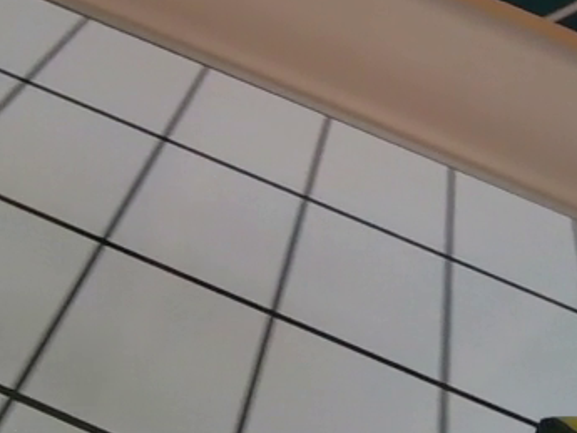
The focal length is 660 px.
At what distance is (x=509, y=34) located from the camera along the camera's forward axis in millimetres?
484

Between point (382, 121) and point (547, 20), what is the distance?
0.447 feet

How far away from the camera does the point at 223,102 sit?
47.6cm

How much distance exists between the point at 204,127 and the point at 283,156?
0.057m

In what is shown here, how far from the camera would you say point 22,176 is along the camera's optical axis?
36.3cm

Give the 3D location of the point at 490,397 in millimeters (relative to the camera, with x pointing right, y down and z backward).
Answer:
(109, 98, -376)

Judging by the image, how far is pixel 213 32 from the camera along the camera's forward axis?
0.518m

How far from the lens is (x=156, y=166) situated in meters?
0.407

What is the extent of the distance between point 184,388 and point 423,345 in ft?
0.477

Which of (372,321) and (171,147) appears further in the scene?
(171,147)

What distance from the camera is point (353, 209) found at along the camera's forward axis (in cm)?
44.5

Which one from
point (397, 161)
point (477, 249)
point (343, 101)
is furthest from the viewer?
point (343, 101)

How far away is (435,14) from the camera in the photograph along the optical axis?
0.483m

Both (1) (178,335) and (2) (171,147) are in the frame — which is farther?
(2) (171,147)

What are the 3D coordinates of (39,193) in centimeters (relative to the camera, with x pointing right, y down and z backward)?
(-14.0, -1.3, -35.8)

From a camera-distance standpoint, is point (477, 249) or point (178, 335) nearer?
point (178, 335)

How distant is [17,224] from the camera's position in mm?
339

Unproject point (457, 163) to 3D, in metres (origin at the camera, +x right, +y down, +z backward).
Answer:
(0.128, -0.041, -0.526)

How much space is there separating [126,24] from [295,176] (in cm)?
18.8

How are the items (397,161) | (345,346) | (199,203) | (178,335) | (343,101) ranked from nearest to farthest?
1. (178,335)
2. (345,346)
3. (199,203)
4. (397,161)
5. (343,101)

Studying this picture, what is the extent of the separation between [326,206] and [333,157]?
52 millimetres

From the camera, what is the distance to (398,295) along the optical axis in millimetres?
406

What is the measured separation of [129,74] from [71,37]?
0.179ft
